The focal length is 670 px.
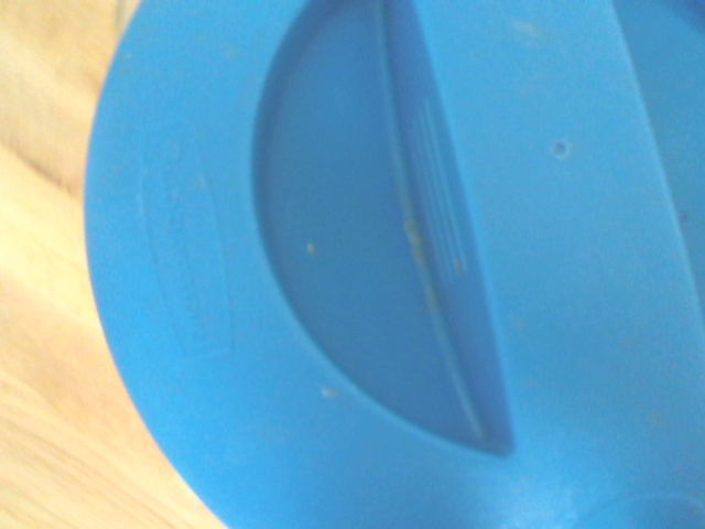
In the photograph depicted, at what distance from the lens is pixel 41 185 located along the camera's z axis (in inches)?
14.99

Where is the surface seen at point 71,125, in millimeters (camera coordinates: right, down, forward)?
(-159, -80, 380)

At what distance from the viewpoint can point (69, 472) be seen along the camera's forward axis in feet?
1.33

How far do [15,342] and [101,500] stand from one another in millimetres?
111

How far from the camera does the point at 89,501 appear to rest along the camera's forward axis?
41.2 centimetres

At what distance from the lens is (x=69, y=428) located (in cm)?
40.3

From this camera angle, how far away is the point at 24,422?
1.304ft

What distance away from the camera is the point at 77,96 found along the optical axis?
1.243 ft

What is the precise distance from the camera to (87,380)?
1.315ft

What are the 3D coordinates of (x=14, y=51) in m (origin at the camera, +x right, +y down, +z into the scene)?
(-0.185, -0.118, 0.370)

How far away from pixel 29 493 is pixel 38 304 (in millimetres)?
116

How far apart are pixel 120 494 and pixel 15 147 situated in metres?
0.22

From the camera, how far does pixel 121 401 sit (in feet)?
1.33

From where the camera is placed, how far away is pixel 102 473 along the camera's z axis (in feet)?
1.35

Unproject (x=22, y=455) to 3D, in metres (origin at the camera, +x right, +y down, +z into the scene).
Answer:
(-0.196, 0.113, 0.400)

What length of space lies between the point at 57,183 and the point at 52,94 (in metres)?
0.05
